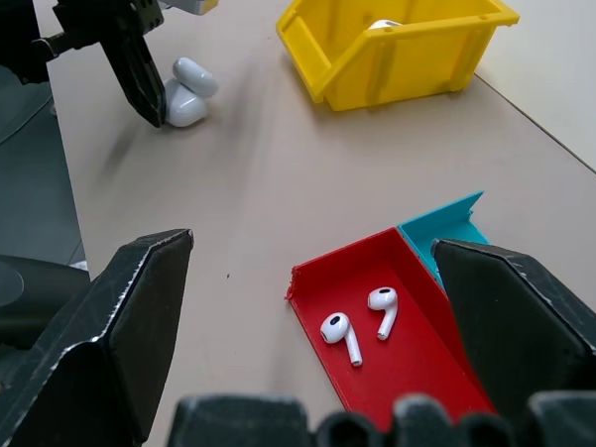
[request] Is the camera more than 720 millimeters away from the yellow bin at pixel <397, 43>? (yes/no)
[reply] No.
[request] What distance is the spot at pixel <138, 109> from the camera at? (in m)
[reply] ~0.297 meters.
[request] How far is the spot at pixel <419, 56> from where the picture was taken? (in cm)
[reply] ~31.8 centimeters.
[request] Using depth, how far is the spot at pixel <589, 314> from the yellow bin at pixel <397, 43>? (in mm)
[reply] ~278 millimeters.
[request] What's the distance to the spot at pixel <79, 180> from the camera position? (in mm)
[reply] ~282 millimeters.
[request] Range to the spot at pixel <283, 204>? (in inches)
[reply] ~11.0 inches.
